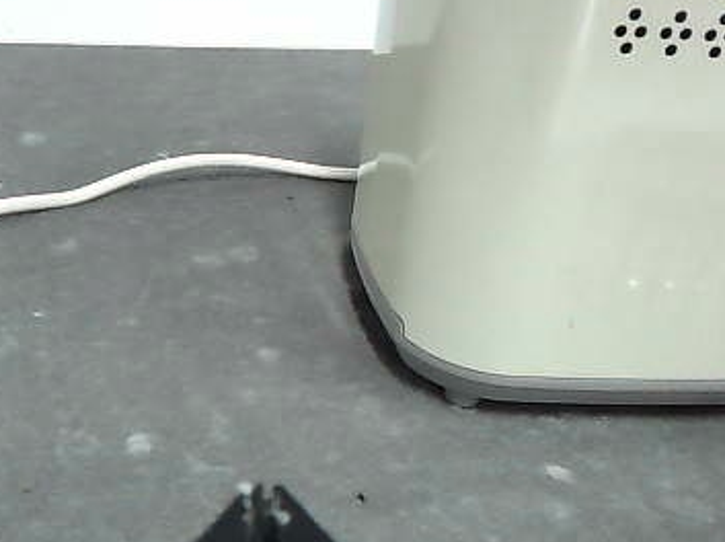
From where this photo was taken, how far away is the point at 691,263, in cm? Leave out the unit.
32.4
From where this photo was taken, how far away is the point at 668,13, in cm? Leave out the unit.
28.0
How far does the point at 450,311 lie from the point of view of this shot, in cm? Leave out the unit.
33.3
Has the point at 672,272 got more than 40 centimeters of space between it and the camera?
No.
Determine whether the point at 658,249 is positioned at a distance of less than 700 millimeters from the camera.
Yes.
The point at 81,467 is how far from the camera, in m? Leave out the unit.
0.304
